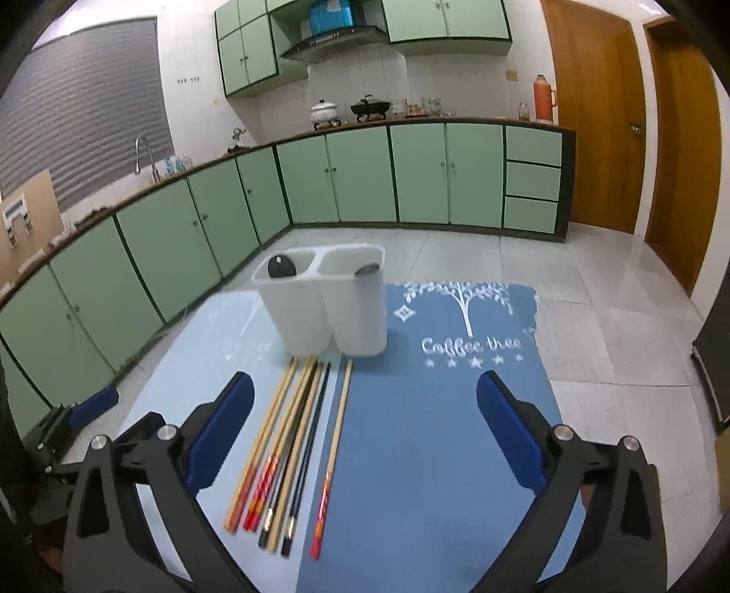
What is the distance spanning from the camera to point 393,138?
5.169 feet

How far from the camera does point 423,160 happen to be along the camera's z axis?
5.250ft

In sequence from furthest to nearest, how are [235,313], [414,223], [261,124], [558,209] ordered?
[261,124]
[414,223]
[558,209]
[235,313]

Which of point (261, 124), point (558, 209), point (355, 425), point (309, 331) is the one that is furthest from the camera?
point (261, 124)

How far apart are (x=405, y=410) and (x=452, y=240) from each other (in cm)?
160.2

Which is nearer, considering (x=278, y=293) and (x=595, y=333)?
(x=278, y=293)

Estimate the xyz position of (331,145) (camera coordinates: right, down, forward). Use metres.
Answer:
(-0.241, -1.072, 1.750)

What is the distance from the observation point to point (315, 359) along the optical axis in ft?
1.155

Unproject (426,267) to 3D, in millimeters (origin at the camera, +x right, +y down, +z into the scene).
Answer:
(327, -164, 1482)

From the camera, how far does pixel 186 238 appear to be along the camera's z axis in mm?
1330

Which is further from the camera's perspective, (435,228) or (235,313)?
(435,228)

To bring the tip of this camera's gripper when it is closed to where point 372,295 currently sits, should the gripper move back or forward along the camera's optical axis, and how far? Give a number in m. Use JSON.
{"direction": "forward", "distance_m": 0.164}

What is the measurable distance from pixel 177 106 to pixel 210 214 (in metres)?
1.131

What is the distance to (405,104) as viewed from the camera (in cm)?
150.5

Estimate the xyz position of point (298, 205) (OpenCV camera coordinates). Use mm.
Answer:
(-552, -759, 2158)

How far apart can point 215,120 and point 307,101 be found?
0.856 metres

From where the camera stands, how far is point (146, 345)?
1.182 m

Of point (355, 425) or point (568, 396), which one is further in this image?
point (568, 396)

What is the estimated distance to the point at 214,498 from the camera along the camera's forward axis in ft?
0.657

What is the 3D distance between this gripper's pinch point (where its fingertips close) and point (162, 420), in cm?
14.2

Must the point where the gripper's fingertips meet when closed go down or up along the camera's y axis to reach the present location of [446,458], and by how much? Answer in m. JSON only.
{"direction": "down", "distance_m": 0.115}

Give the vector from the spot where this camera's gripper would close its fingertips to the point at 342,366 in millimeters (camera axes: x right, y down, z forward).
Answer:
(-30, 48, 211)

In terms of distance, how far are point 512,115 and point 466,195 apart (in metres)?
0.861

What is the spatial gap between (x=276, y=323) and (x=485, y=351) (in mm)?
265

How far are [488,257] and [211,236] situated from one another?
165.5cm

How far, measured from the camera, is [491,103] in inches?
62.09

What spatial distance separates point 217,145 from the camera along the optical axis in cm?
191.5
